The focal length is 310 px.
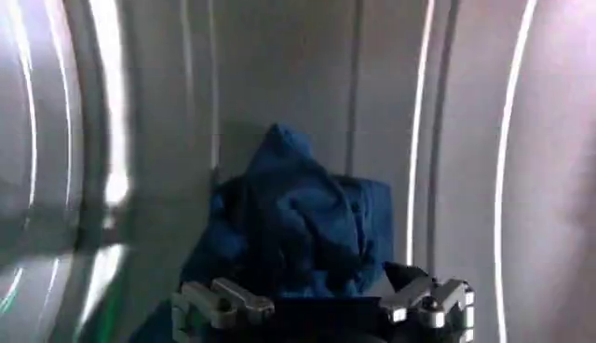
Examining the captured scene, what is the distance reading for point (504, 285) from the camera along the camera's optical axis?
0.194 metres

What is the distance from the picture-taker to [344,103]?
0.181m

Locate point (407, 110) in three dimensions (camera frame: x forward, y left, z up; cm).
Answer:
(18.3, -6.5, 3.7)

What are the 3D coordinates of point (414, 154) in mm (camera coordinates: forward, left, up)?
(187, -71, 11)

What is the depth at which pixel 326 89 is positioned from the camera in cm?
17.9

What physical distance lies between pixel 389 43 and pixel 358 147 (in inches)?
2.43

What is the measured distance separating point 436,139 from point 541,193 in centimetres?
7.4

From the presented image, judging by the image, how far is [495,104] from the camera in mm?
183

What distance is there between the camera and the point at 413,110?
183 mm

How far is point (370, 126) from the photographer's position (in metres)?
0.184

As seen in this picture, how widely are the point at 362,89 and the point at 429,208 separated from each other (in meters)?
0.084

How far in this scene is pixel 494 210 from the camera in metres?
0.191

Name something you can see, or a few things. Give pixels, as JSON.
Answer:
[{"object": "shiny metal drum", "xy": [466, 140]}]

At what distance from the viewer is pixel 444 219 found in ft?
0.627

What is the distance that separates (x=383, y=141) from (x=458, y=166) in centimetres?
4.9
